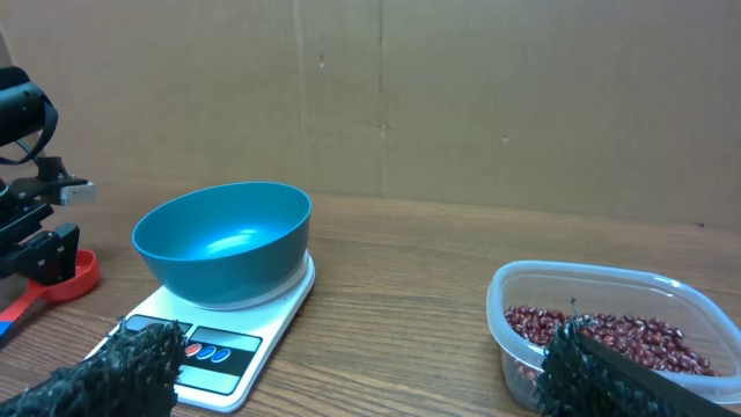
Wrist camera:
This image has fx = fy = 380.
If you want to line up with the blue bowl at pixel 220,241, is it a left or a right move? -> That's left.
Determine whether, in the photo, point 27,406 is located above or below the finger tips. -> Point 27,406 appears below the finger tips in the photo.
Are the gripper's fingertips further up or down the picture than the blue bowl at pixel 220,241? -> The gripper's fingertips are further down in the picture.
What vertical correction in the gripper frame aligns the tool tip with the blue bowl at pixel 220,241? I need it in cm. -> It's 14.5 cm down in the gripper's frame.
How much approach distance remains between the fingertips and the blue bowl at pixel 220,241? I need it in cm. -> 30.5 cm forward.
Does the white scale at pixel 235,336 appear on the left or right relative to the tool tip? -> It's left for the white scale at pixel 235,336.
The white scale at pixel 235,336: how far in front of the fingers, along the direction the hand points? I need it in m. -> 0.181 m more.
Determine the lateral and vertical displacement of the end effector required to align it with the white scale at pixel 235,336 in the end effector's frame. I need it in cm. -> It's 11.7 cm left and 17.0 cm down.
